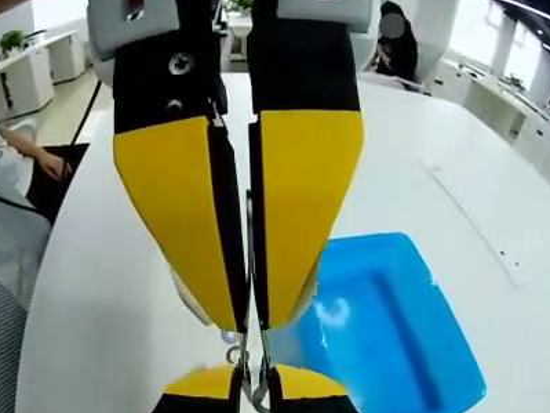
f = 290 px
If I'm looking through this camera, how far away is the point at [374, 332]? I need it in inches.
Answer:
Roughly 9.1 in.
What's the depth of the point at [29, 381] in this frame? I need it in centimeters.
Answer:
Roughly 14.3 cm.
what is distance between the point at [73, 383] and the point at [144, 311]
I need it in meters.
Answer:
Roughly 0.092 m.
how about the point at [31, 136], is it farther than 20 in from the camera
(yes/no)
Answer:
Yes.
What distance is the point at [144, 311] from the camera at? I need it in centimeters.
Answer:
Roughly 22.1 cm.
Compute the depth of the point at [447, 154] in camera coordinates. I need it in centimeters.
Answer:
Roughly 54.5 cm.
